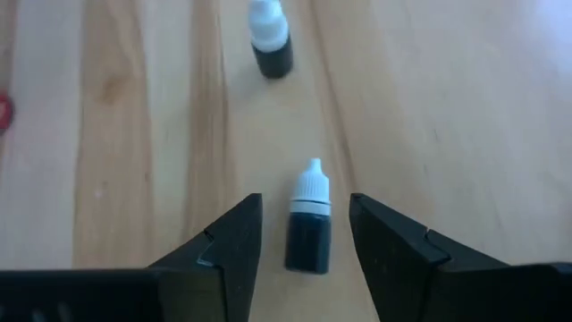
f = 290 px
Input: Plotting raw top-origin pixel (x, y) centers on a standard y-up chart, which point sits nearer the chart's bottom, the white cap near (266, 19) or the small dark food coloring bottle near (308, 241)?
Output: The white cap.
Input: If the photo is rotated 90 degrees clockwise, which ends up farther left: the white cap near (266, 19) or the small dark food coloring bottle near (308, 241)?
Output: The small dark food coloring bottle.
